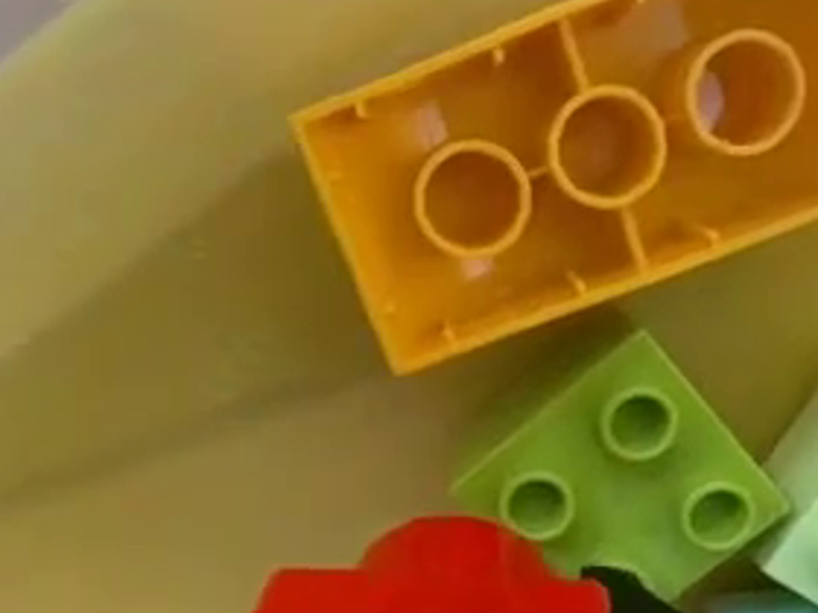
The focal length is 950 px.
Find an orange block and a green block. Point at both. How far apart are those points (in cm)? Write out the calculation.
Orange block: at (661, 124), depth ≈ 10.5 cm
Green block: at (620, 480), depth ≈ 12.1 cm
Difference across the image ≈ 4.0 cm
Depth difference = 12.1 - 10.5 = 1.6 cm
Straight-line distance = √(difference across the image² + depth difference²) = √(4.0² + 1.6²) = 4.3 cm
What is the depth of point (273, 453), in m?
0.142
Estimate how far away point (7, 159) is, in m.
0.129
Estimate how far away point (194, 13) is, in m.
0.123
